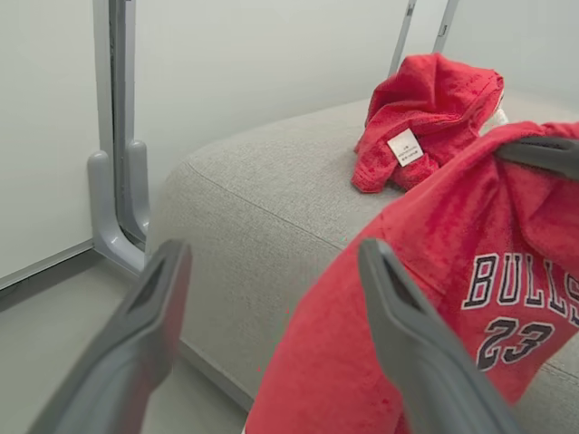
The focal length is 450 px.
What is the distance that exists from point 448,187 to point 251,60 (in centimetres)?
80.8

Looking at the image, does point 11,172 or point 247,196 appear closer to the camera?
point 247,196

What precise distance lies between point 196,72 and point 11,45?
33.0cm

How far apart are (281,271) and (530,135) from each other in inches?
10.99

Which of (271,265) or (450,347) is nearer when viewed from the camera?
(450,347)

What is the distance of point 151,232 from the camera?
1.821ft

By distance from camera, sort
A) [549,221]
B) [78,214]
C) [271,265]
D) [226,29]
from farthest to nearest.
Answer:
[226,29]
[78,214]
[271,265]
[549,221]

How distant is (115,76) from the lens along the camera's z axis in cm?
68.7

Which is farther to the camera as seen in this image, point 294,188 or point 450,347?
point 294,188

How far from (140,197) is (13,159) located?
9.80 inches

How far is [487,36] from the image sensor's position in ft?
4.365

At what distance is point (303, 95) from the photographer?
1.149 metres

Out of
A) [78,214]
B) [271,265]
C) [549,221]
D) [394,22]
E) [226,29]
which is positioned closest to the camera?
[549,221]

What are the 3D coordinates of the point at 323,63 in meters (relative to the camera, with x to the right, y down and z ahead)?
(0.087, -0.399, 1.155)

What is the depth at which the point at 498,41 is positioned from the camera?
51.72 inches

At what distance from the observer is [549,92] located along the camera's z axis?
1267 mm

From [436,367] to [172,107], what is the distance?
810 mm

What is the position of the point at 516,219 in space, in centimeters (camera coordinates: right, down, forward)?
(9.8, 0.1, 19.2)

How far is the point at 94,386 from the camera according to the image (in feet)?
0.218

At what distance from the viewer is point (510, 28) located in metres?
1.278

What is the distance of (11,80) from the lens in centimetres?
55.7

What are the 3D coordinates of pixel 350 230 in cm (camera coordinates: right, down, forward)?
(5.6, 1.3, 41.4)

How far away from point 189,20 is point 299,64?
377 millimetres
